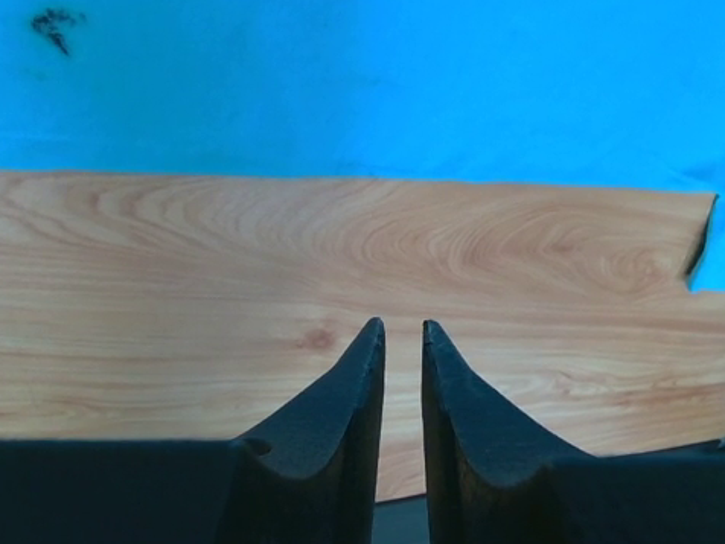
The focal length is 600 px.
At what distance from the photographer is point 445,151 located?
0.23 metres

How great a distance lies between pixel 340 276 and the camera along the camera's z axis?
0.24 m

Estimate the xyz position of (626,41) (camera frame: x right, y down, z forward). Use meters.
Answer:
(0.108, -0.094, 0.231)

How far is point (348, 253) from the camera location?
236 millimetres

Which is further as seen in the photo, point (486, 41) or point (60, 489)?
point (486, 41)

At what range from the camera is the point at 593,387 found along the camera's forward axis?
374 mm

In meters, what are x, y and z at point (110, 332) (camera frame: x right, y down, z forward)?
(-0.087, 0.021, 0.214)

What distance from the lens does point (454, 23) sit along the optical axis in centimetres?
19.8

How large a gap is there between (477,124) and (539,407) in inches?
8.07

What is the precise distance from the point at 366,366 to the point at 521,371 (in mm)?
241

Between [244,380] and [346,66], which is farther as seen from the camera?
[244,380]

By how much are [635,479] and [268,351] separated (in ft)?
0.73

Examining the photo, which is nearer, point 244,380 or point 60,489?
point 60,489

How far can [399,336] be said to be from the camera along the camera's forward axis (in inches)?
10.79

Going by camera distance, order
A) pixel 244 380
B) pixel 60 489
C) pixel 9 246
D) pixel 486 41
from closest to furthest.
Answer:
1. pixel 60 489
2. pixel 9 246
3. pixel 486 41
4. pixel 244 380

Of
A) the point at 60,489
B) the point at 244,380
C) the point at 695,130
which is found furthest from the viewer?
the point at 695,130

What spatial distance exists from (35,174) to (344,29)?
0.10m

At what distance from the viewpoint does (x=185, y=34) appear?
0.17 meters

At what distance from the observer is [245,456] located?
0.04 meters

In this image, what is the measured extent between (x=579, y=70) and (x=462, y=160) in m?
0.06

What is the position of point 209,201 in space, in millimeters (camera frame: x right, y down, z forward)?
(-51, -23, 201)

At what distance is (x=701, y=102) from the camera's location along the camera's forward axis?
0.880ft

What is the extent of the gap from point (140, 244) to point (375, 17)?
0.348ft
